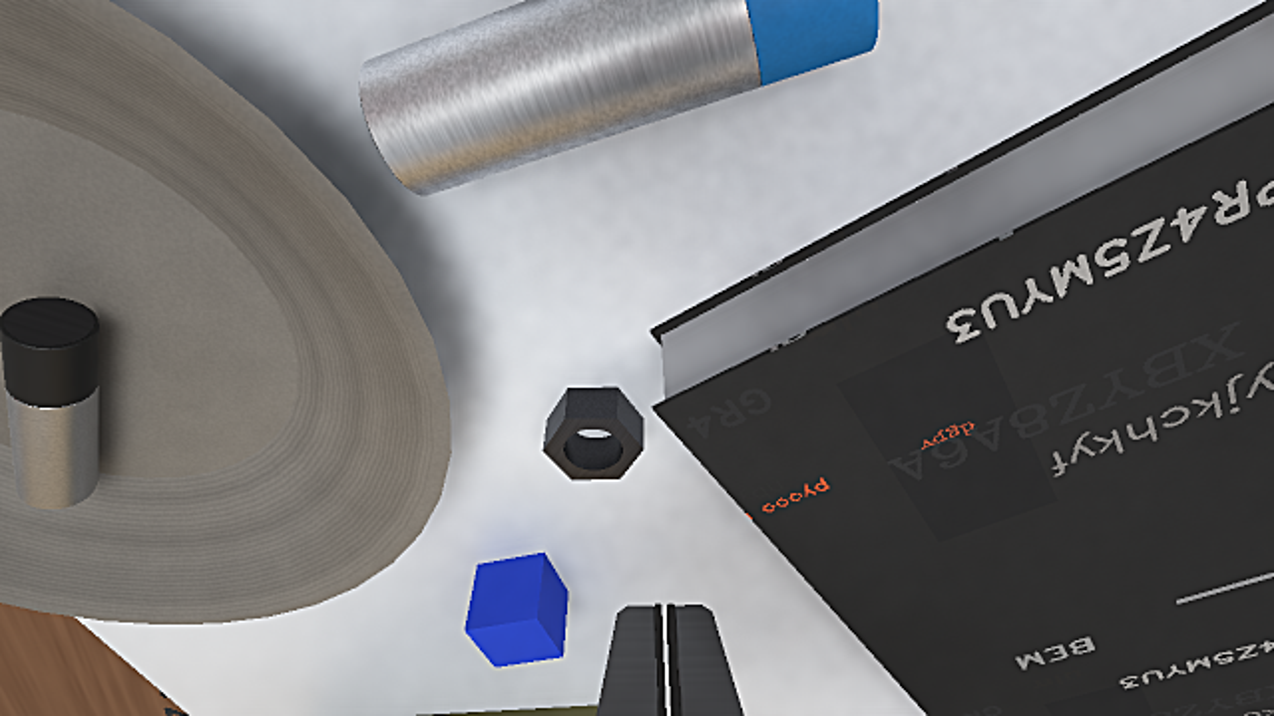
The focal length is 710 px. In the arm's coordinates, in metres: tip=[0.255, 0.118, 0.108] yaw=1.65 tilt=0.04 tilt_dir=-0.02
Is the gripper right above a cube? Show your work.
Cube: pixel (518, 611)
Spot straight below the gripper: (655, 390)
Gap right in the image ≈ -0.036 m
Gap up in the image ≈ -0.060 m
Image right, in the arm's axes = (cos(yaw), sin(yaw)) = (cos(1.65), sin(1.65)) = (-0.079, 0.997)
Image up, in the arm's axes = (-sin(yaw), cos(yaw)) = (-0.997, -0.079)
Move = gap right · image right + gap up · image up = -0.036 · (-0.079, 0.997) + (-0.060) · (-0.997, -0.079) = (0.063, -0.031) m
Target = tip + move = (0.255, 0.118) + (0.063, -0.031) = (0.318, 0.087) m
Length of the move = √(0.063² + (-0.031)²) = 0.070 m
Lined up (within 0.02 m)? 0.070 ≥ 0.02, so no
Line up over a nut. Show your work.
Nut: pixel (594, 450)
Spot straight below the gripper: (655, 390)
Gap right in the image ≈ -0.014 m
Gap up in the image ≈ -0.014 m
Image right, in the arm's axes = (cos(yaw), sin(yaw)) = (cos(1.65), sin(1.65)) = (-0.079, 0.997)
Image up, in the arm's axes = (-sin(yaw), cos(yaw)) = (-0.997, -0.079)
Move = gap right · image right + gap up · image up = -0.014 · (-0.079, 0.997) + (-0.014) · (-0.997, -0.079) = (0.015, -0.013) m
Target = tip + move = (0.255, 0.118) + (0.015, -0.013) = (0.270, 0.105) m
Length of the move = √(0.015² + (-0.013)²) = 0.01985 m
Lined up before the move (within 0.02 m)? 0.01985 < 0.02, so yes
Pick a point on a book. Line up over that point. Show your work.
Book: pixel (1030, 404)
Spot straight below the gripper: (655, 390)
Gap right in the image ≈ 0.067 m
Gap up in the image ≈ 0.018 m
Image right, in the arm's axes = (cos(yaw), sin(yaw)) = (cos(1.65), sin(1.65)) = (-0.079, 0.997)
Image up, in the arm's axes = (-sin(yaw), cos(yaw)) = (-0.997, -0.079)
Move = gap right · image right + gap up · image up = 0.067 · (-0.079, 0.997) + 0.018 · (-0.997, -0.079) = (-0.023, 0.065) m
Target = tip + move = (0.255, 0.118) + (-0.023, 0.065) = (0.232, 0.183) m
Length of the move = √((-0.023)² + 0.065²) = 0.069 m
Lined up before the move (within 0.02 m)? 0.069 ≥ 0.02, so no
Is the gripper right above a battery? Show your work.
Battery: pixel (584, 76)
Spot straight below the gripper: (655, 390)
Gap right in the image ≈ -0.010 m
Gap up in the image ≈ 0.075 m
Image right, in the arm's axes = (cos(yaw), sin(yaw)) = (cos(1.65), sin(1.65)) = (-0.079, 0.997)
Image up, in the arm's axes = (-sin(yaw), cos(yaw)) = (-0.997, -0.079)
Move = gap right · image right + gap up · image up = -0.010 · (-0.079, 0.997) + 0.075 · (-0.997, -0.079) = (-0.074, -0.016) m
Target = tip + move = (0.255, 0.118) + (-0.074, -0.016) = (0.181, 0.102) m
Length of the move = √((-0.074)² + (-0.016)²) = 0.076 m
Lined up (within 0.02 m)? 0.076 ≥ 0.02, so no
